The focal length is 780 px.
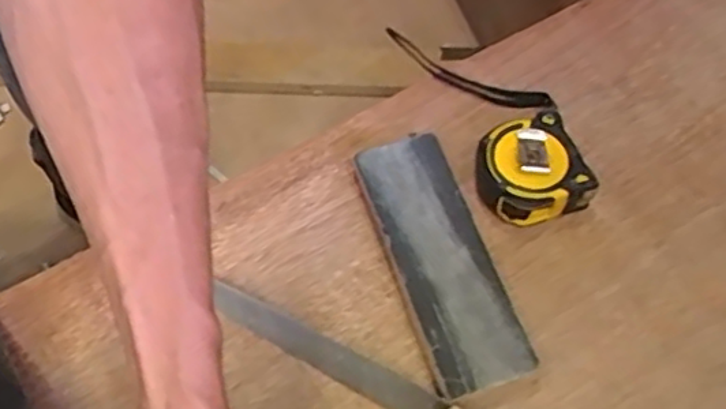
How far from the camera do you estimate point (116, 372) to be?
1.527 ft

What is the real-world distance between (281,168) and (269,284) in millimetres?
93

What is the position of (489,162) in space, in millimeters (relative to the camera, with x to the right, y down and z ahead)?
(84, -28, 519)

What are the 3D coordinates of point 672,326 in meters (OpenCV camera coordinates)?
(0.196, 0.077, 0.493)

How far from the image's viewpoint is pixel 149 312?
31.2 cm

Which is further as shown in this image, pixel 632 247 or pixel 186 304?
pixel 632 247

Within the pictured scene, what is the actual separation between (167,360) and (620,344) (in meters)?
0.293

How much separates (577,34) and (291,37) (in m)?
0.584

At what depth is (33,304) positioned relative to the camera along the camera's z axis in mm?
492

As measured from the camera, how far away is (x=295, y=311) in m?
0.487

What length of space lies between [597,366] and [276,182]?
9.61 inches

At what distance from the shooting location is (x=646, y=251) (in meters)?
0.522

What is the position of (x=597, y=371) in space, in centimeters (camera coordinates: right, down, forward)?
(14.2, 10.2, 47.3)

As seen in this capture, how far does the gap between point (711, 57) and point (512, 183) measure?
24.5cm

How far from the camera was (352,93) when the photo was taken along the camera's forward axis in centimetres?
104.4

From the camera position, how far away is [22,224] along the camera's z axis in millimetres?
946

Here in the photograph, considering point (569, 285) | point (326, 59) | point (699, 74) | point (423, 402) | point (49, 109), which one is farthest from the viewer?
point (326, 59)

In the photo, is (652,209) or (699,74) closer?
(652,209)

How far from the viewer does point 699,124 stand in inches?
23.28

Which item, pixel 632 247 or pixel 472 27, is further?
pixel 472 27

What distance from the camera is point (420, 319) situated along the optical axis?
1.542 ft

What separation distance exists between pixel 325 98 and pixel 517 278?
1.910 feet

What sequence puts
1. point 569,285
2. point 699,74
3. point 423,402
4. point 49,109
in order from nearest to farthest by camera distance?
point 49,109 → point 423,402 → point 569,285 → point 699,74
